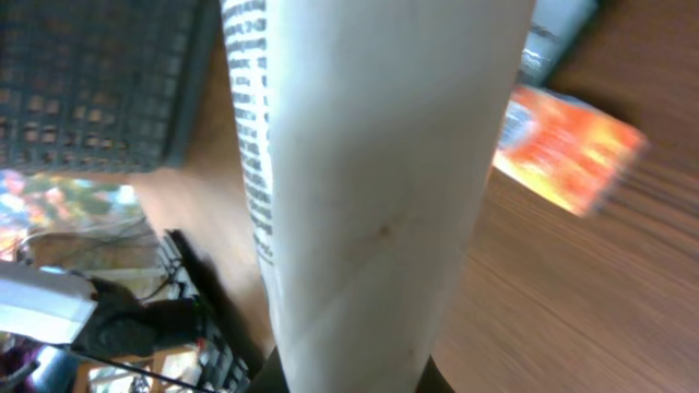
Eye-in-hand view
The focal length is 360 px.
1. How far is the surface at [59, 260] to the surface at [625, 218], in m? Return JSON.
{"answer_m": 2.498}
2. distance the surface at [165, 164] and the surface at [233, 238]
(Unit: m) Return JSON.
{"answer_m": 0.234}
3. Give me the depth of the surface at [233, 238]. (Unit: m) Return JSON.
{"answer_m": 0.496}
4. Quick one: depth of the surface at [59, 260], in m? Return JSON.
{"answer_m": 1.948}
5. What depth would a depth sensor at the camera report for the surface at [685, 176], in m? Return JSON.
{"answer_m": 0.188}
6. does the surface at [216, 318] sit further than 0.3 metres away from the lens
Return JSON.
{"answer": true}
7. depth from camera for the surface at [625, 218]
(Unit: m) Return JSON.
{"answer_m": 0.203}
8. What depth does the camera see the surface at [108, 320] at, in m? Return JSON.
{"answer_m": 0.387}
